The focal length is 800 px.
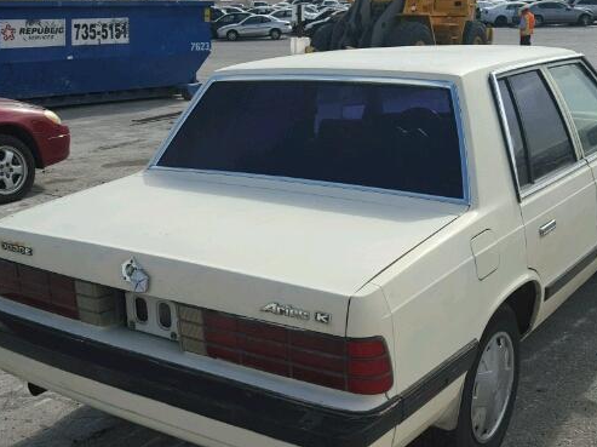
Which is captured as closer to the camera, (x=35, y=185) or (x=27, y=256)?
(x=27, y=256)

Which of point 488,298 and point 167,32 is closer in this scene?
point 488,298

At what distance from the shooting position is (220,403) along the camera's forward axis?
8.37ft

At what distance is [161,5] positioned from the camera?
49.8ft

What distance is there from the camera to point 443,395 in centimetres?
273

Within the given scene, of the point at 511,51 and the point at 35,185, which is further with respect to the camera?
the point at 35,185

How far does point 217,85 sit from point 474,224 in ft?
5.34

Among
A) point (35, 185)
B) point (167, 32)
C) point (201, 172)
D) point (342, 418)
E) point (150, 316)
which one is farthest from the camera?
point (167, 32)

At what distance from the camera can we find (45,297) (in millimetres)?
3091

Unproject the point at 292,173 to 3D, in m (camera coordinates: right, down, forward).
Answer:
(-0.03, -0.21, 3.46)

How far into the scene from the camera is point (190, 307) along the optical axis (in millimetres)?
2681

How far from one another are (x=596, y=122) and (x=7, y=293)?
317cm

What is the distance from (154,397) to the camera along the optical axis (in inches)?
107

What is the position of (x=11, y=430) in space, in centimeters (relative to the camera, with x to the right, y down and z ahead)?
(-131, 95, 366)

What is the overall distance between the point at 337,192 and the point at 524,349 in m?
1.74

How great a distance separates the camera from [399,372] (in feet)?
8.17

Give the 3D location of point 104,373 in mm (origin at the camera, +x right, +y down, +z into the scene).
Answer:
(-684, 531, 2832)

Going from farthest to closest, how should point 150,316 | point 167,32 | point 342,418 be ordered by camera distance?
point 167,32
point 150,316
point 342,418

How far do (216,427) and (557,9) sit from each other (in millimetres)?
44352

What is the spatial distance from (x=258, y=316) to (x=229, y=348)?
0.18 metres

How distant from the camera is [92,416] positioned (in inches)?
149

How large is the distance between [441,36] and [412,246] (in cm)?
1574

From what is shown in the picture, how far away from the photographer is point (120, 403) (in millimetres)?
2827
